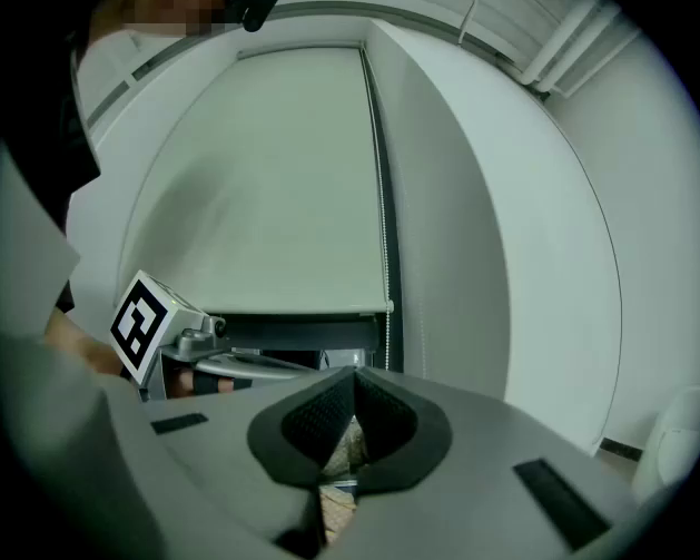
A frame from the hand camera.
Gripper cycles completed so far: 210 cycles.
Need the farther of point column 275, row 145 and point column 455, row 161 from the camera.
Answer: Point column 275, row 145.
depth from camera for the blind located at column 273, row 183
Give it in centimetres.
Answer: Around 34.8 centimeters.
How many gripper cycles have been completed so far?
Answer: A total of 210 cycles have been completed so far.
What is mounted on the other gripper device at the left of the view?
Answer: A white cube with a black-and-white marker.
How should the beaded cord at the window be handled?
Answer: It should be pulled gently and steadily, without being jerked or tangled.
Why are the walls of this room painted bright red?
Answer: The walls are not red; they are plain and pale, close to white.
From the viewpoint of this shot, is point column 277, row 157 under 60 centimeters away? (yes/no)
Answer: Yes.
